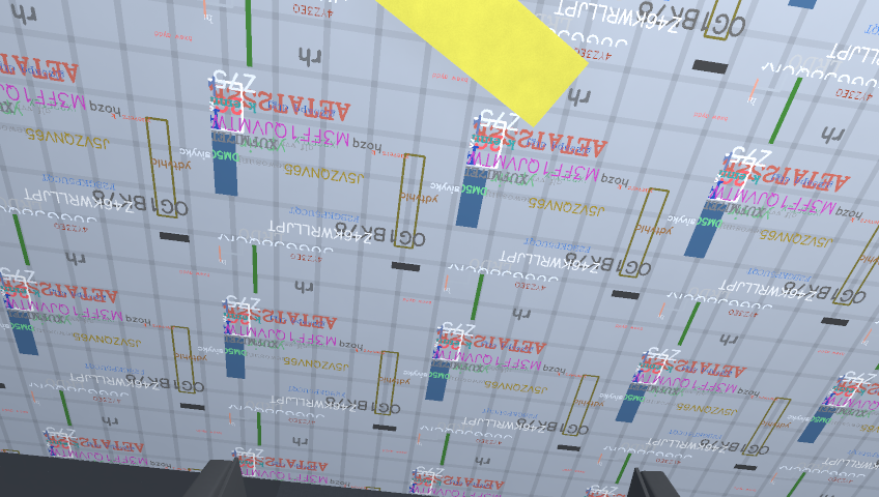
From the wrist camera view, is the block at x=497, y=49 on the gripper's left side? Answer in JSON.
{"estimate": false}
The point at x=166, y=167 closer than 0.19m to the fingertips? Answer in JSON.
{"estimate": false}
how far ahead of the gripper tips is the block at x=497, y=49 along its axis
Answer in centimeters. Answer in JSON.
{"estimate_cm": 27.4}
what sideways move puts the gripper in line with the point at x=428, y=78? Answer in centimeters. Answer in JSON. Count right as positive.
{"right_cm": -1.2}
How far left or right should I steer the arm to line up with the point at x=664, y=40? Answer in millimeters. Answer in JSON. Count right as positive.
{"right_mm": 162}
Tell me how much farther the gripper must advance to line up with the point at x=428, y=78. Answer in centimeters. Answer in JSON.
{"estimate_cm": 34.0}
